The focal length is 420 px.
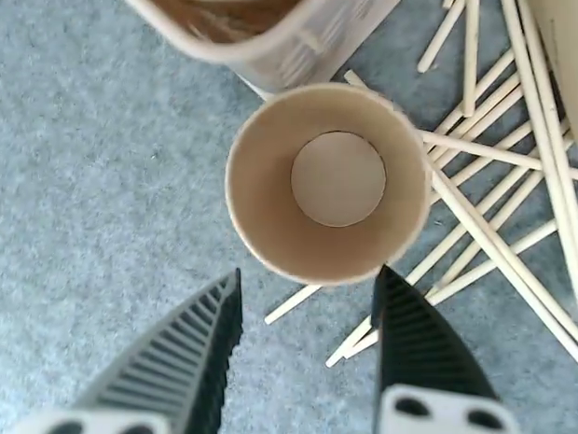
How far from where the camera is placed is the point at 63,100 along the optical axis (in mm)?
227

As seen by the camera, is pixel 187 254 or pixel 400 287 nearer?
pixel 400 287

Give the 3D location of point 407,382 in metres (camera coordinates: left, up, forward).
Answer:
(-0.023, -0.032, 0.085)

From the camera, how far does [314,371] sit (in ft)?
0.87

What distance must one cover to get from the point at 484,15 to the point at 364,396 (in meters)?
0.22

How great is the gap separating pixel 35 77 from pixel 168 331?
19.2 centimetres

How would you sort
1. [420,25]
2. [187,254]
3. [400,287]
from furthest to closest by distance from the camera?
[187,254] > [420,25] > [400,287]

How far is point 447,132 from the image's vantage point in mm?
208

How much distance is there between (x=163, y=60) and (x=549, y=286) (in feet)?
0.78

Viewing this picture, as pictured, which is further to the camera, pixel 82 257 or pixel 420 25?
pixel 82 257

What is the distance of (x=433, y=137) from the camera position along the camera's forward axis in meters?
0.21

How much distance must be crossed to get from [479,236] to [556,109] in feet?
0.23

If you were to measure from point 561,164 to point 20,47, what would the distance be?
28.0cm

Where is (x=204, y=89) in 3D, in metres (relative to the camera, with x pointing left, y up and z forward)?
(0.043, 0.066, 0.216)

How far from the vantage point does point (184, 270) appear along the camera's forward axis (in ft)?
0.82

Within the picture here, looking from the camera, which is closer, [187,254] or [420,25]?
[420,25]

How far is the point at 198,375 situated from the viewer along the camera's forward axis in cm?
8.7

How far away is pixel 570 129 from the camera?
208 mm

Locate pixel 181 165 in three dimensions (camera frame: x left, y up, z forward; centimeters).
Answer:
(5.9, 2.8, 23.1)

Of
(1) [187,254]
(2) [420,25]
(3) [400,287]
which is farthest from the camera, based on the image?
(1) [187,254]

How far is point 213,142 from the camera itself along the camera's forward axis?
224 mm

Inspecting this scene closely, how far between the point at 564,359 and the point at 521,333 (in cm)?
3.2

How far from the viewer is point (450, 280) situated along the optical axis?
23.5cm
